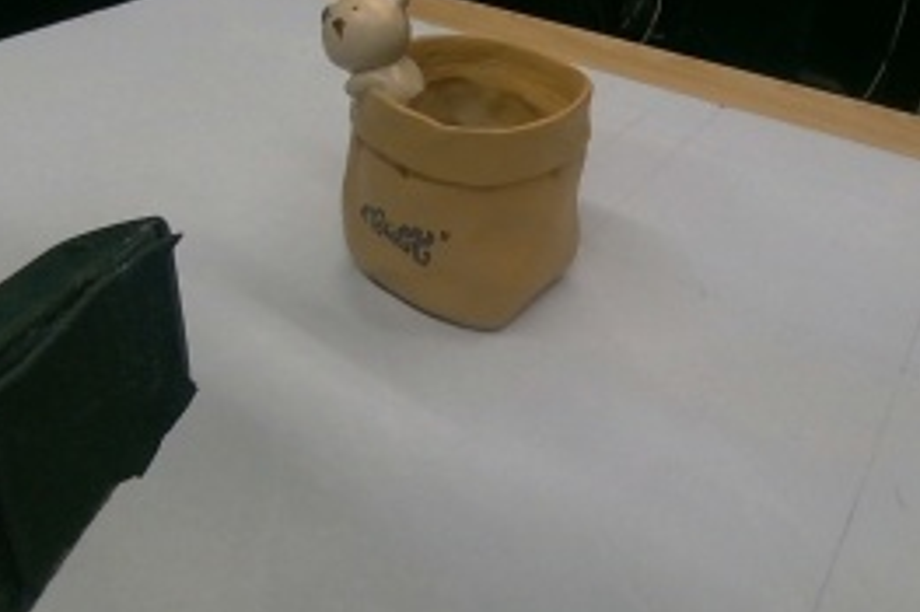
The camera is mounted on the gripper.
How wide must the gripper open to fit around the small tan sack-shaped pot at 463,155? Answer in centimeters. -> 7.5
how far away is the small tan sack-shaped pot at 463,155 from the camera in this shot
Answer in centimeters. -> 21.9
